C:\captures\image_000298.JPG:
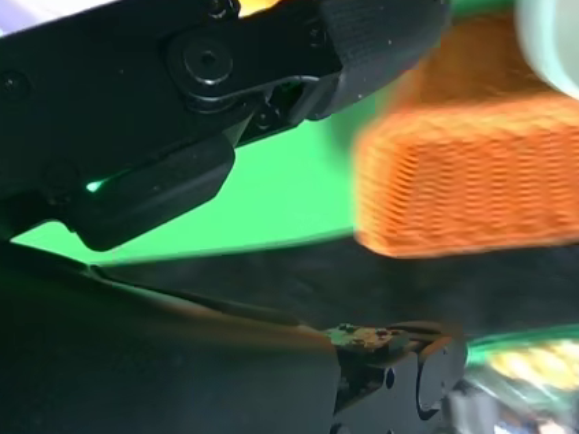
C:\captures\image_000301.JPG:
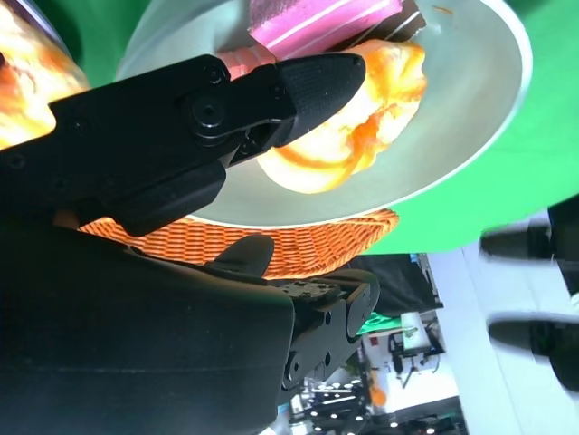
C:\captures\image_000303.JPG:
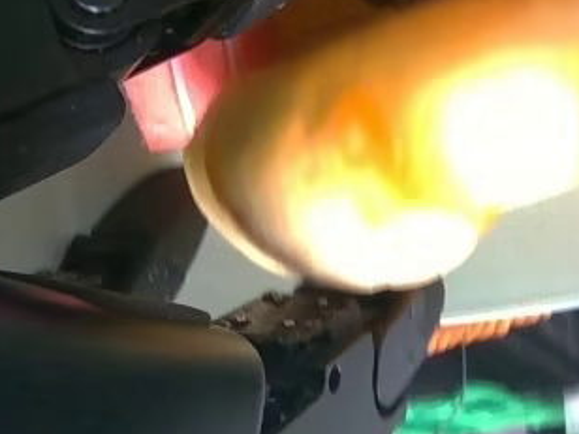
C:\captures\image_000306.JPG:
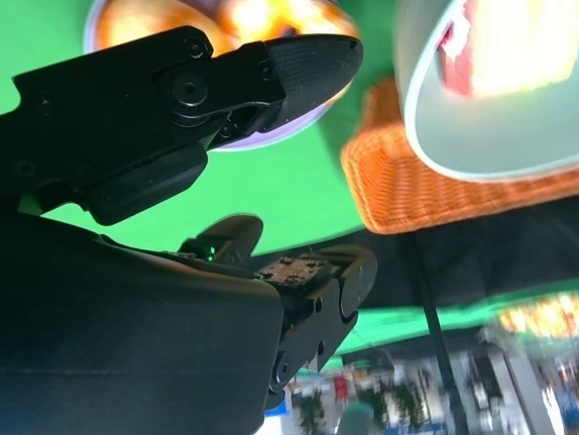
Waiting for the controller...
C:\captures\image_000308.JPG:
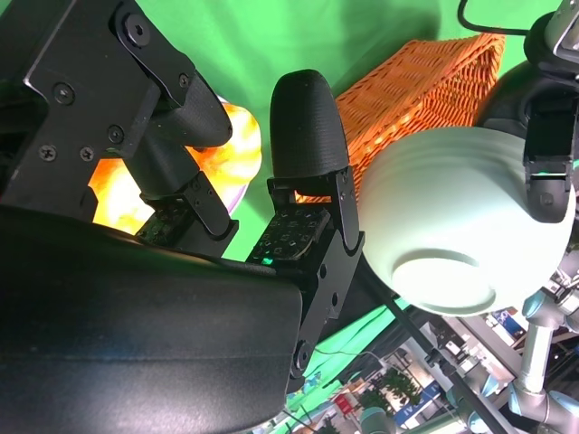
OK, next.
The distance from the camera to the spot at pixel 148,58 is 73 mm.
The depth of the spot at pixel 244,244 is 443 mm.
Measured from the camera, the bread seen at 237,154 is 279 mm away.
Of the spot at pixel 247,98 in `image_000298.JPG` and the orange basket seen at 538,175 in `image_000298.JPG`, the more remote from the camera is the orange basket seen at 538,175 in `image_000298.JPG`.
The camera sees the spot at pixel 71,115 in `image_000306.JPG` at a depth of 66 mm.
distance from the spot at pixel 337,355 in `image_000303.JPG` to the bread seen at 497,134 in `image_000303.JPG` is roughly 37 mm
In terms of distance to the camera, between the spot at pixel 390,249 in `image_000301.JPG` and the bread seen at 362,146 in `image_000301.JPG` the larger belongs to the spot at pixel 390,249 in `image_000301.JPG`.
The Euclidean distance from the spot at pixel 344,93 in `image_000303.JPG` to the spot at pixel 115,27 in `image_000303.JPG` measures 37 mm.
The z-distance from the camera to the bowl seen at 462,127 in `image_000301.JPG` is 212 mm.
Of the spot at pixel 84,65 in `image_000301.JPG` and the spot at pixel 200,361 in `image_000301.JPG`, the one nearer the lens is the spot at pixel 200,361 in `image_000301.JPG`.
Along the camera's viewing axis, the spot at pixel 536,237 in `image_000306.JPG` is 828 mm out.
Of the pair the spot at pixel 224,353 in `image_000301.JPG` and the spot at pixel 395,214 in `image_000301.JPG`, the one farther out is the spot at pixel 395,214 in `image_000301.JPG`.
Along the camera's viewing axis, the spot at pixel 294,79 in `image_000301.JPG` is 89 mm out.
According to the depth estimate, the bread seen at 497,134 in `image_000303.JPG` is 100 mm from the camera.
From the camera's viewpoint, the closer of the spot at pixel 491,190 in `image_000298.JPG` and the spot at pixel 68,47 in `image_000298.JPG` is the spot at pixel 68,47 in `image_000298.JPG`.
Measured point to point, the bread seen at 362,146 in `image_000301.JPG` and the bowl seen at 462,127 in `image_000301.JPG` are 72 mm apart.
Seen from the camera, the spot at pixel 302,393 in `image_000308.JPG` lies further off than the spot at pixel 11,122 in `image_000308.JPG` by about 924 mm.
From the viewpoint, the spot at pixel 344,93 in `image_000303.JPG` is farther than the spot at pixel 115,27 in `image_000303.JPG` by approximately 27 mm.
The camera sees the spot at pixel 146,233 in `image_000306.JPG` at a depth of 551 mm.
